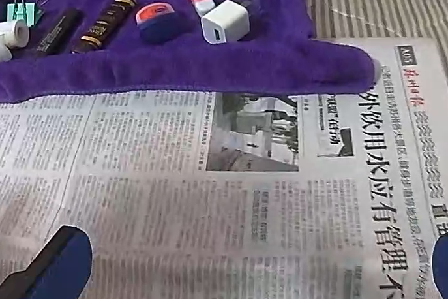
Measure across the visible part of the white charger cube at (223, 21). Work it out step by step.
Actual size ≈ 3.8 cm
Edge pixels: (201, 25), (249, 18)
Size in pixels = √((249 - 201)² + (25 - 18)²) = 49 px
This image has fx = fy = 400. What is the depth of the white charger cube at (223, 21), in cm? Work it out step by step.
Depth = focal length × actual size / size in pixels = 400 × 3.8 / 49 = 31.0 cm
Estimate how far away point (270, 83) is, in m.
0.287
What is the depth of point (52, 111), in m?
0.296
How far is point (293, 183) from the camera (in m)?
0.249
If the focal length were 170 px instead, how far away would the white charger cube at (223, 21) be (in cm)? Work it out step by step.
Depth = focal length × actual size / size in pixels = 170 × 3.8 / 49 = 13.2 cm
